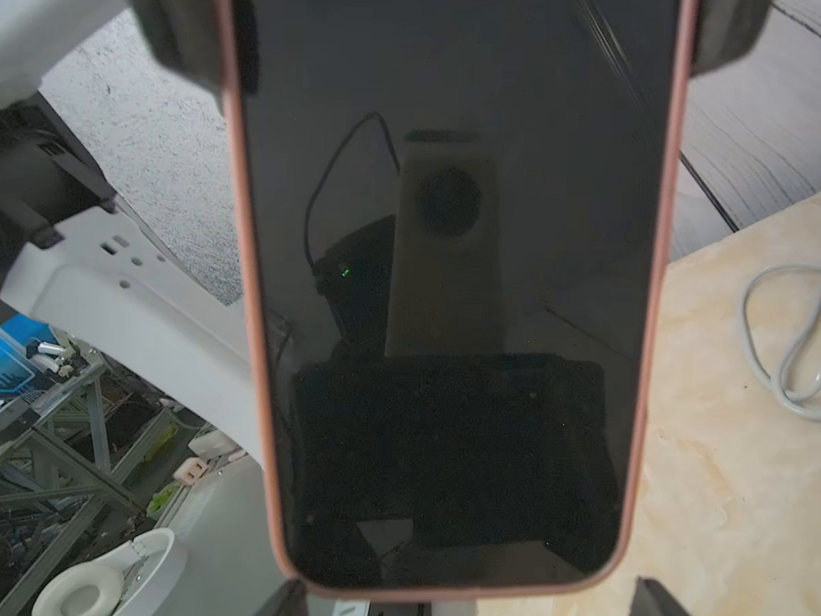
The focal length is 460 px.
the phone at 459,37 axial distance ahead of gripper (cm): 2.2
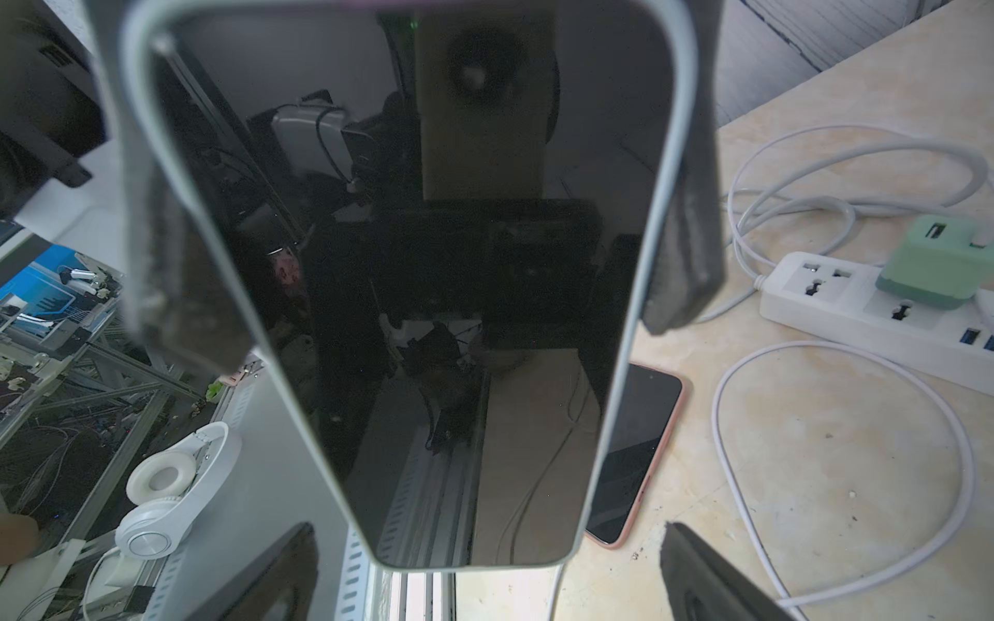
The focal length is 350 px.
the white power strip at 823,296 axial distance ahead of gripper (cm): 18.6
